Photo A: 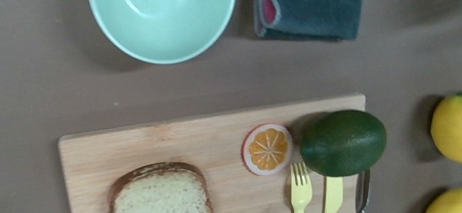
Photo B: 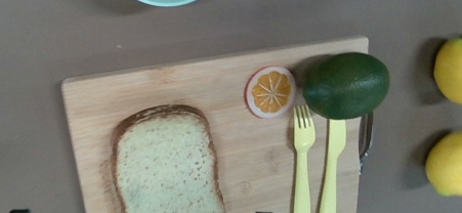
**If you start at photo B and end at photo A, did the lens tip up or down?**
Up

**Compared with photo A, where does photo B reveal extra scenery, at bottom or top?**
Bottom

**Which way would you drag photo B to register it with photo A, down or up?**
Down

